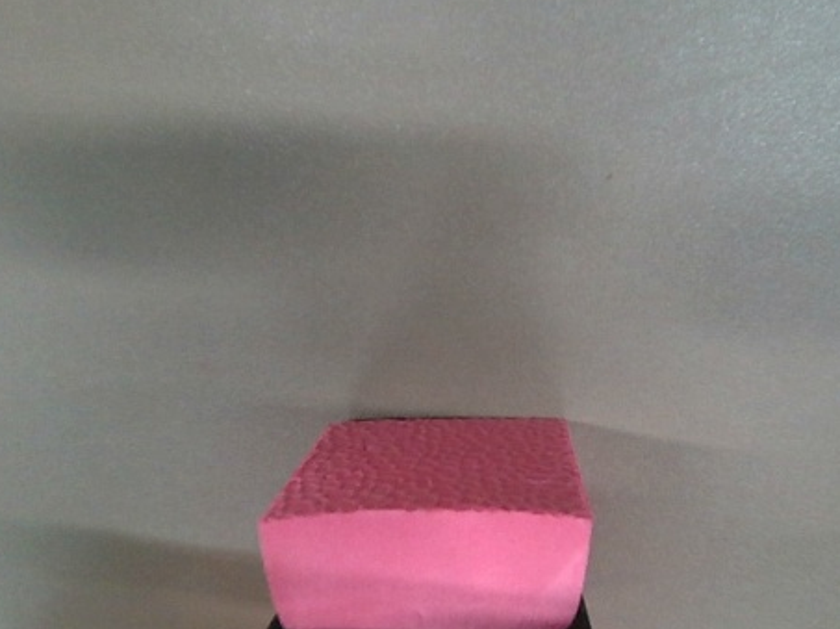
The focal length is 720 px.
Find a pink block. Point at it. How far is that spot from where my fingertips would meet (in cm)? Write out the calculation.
Where the fingertips would meet: at (435, 611), depth ≈ 16.4 cm
Pink block: at (427, 540), depth ≈ 12.6 cm
Ahead = object depth − fingertip depth = 12.6 − 16.4 = -3.8 cm
Right of the fingertips ≈ 0.1 cm
Down from the fingertips ≈ -2.6 cm
Total distance = √(ahead² + right² + down²) = √((-3.8)² + 0.1² + (-2.6)²) = 4.6 cm
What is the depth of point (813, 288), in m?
0.16
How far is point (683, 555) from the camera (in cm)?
18.5
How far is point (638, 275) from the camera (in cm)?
16.6
